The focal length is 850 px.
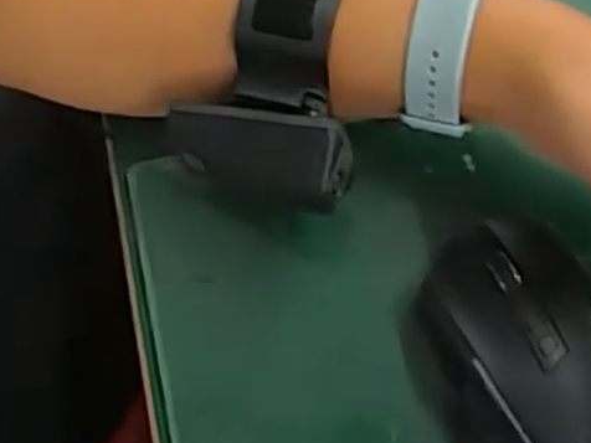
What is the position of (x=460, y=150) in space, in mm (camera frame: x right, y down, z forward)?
(72, -31, 367)

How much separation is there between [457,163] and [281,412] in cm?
22.4

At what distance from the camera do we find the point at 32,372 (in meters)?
0.508

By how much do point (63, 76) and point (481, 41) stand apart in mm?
169

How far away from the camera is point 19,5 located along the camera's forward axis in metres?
0.329

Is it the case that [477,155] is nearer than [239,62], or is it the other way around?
[239,62]

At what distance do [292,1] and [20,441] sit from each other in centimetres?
32.4

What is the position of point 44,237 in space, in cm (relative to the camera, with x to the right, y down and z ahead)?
(-15.1, 1.0, 52.0)

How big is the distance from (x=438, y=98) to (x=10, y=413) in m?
0.330

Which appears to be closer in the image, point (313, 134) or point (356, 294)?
point (313, 134)

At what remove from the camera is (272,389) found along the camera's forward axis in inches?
20.76

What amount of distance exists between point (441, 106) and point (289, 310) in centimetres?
26.4

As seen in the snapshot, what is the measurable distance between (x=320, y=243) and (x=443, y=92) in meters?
0.115

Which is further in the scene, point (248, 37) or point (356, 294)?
point (356, 294)

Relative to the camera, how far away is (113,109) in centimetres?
36.0

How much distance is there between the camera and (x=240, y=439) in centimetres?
51.1

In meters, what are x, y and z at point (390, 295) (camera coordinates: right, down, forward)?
(0.061, 0.048, 0.539)

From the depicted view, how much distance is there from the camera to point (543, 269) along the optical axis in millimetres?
321

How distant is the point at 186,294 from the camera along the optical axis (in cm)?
53.8

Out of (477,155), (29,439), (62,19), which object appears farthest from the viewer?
(29,439)

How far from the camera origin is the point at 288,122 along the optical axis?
30.5 centimetres

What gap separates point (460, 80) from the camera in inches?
11.65

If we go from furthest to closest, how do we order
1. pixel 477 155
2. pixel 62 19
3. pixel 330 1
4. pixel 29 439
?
1. pixel 29 439
2. pixel 477 155
3. pixel 62 19
4. pixel 330 1
